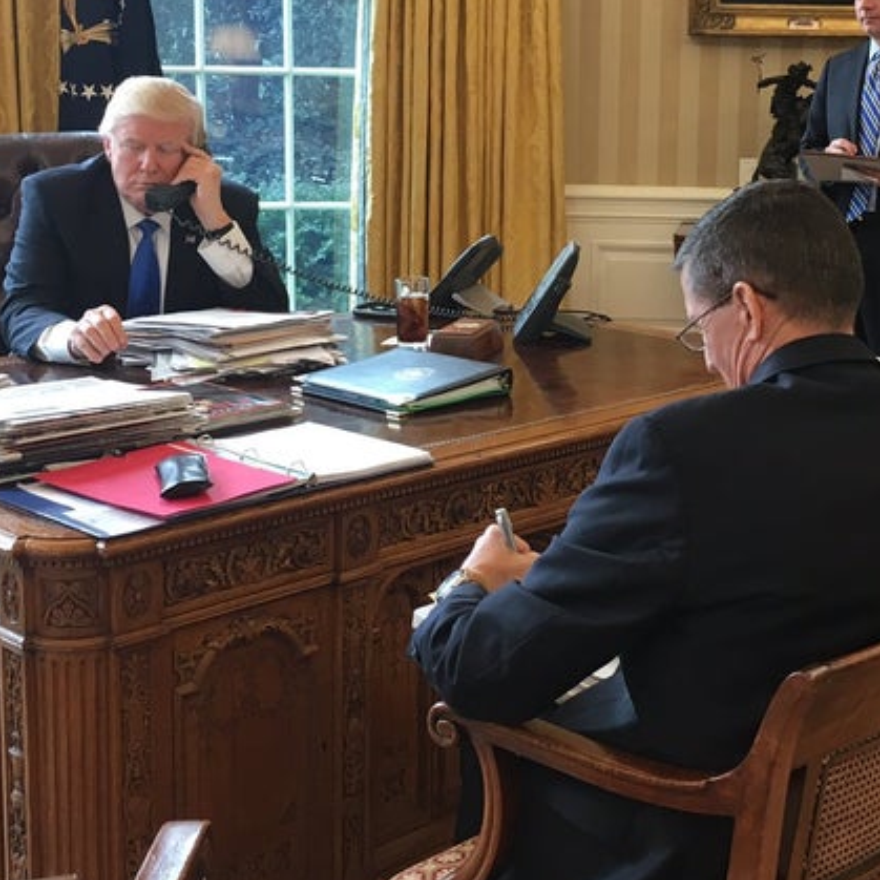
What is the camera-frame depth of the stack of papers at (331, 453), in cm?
211.9
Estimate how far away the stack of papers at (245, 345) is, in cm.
262.1
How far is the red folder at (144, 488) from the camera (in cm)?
195.4
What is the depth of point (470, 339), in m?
2.818
